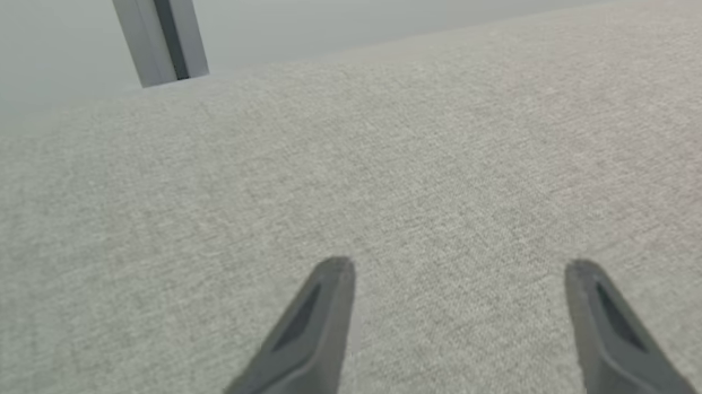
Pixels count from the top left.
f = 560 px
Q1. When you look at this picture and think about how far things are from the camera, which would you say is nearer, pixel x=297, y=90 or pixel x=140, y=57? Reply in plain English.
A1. Between pixel x=140, y=57 and pixel x=297, y=90, the nearer to the camera turns out to be pixel x=297, y=90.

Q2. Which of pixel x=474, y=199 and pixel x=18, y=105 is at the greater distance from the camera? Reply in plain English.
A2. Seen from the camera, of pixel x=474, y=199 and pixel x=18, y=105 the further one is pixel x=18, y=105.

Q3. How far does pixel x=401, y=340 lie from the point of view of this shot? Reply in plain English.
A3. The distance from the camera to pixel x=401, y=340 comes out to 0.141m.

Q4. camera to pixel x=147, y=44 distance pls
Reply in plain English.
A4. In camera coordinates, pixel x=147, y=44 has a depth of 0.569m.

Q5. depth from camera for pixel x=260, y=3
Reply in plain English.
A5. The camera sees pixel x=260, y=3 at a depth of 0.583m.

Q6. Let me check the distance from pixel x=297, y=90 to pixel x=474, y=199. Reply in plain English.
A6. The real-world distance between pixel x=297, y=90 and pixel x=474, y=199 is approximately 0.119m.

